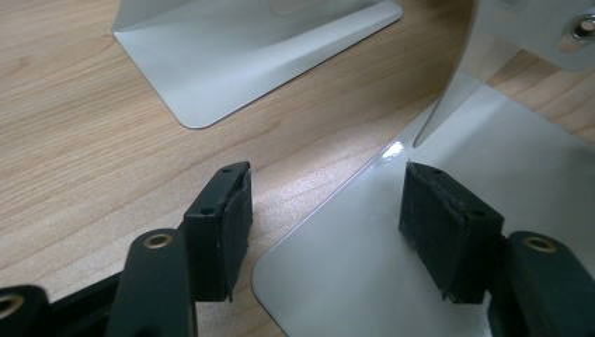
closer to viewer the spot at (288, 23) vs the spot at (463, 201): the spot at (463, 201)
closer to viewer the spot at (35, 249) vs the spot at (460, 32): the spot at (35, 249)
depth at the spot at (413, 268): 10.1 cm
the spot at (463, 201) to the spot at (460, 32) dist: 13.5 cm
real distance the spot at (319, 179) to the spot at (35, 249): 10.1 cm
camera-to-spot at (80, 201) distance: 11.1 cm
